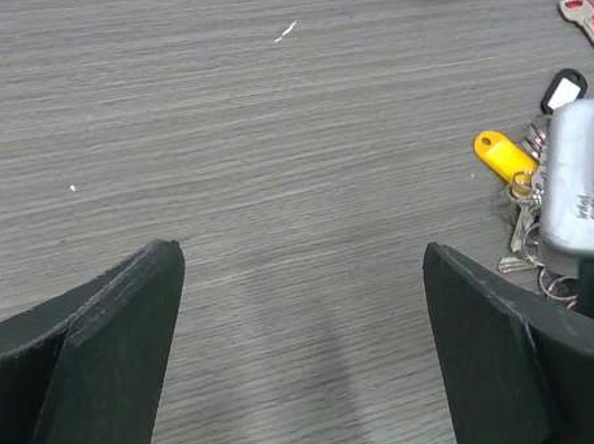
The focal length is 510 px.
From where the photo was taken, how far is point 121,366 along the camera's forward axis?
10.5 cm

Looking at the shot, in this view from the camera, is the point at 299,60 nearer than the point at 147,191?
No

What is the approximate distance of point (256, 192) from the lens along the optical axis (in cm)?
27.0

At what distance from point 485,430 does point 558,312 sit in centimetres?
2.9

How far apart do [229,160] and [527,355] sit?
0.706 feet

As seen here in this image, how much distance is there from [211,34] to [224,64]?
25 mm

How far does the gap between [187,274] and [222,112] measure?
0.316ft

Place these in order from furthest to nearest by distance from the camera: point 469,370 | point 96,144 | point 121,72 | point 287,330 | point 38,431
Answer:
1. point 121,72
2. point 96,144
3. point 287,330
4. point 469,370
5. point 38,431

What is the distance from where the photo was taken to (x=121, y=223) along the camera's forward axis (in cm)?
25.4

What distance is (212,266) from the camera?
251 mm

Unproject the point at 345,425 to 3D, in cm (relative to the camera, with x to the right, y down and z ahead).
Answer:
(2.1, 9.0, 23.0)

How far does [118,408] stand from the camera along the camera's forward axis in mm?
103

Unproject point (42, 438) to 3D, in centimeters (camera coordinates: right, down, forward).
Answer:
(-3.6, 3.1, 7.5)

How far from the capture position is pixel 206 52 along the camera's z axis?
0.303m

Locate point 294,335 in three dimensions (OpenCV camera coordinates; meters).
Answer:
(-0.001, 0.053, 0.243)

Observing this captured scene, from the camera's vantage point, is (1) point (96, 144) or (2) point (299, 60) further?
(2) point (299, 60)

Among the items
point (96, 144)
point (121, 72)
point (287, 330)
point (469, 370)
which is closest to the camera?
point (469, 370)

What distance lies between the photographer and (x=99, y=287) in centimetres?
11.1

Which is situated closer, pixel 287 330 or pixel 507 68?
pixel 287 330

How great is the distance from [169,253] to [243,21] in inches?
8.78

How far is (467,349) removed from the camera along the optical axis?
0.112 m

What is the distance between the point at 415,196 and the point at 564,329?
0.662 feet

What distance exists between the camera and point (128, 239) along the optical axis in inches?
9.91
